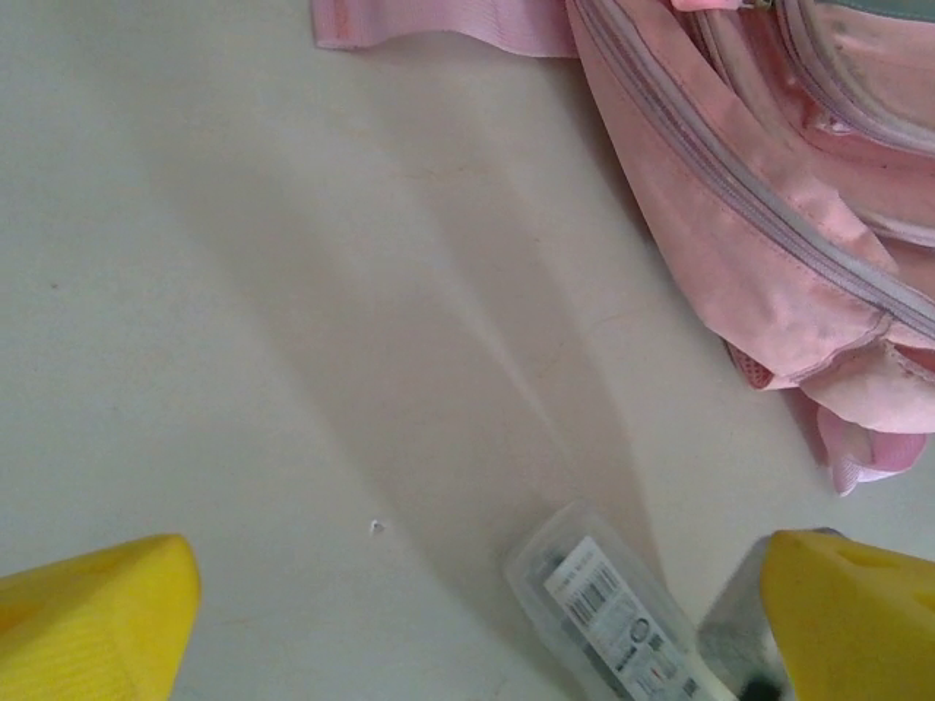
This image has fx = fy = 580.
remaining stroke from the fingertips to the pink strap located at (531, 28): 21.8 centimeters.
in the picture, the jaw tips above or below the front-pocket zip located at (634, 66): Below.
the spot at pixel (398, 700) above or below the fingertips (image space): Below.
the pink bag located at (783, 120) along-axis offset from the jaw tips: 17.2 centimeters.
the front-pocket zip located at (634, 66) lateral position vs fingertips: Right: 6.2 centimeters.
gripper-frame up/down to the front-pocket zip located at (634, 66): Up: 7.5 centimeters.
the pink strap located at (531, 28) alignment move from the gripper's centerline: Right: 2.4 centimeters; up: 9.1 centimeters.
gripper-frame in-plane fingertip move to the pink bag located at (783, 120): Right: 12.1 centimeters; up: 5.6 centimeters.
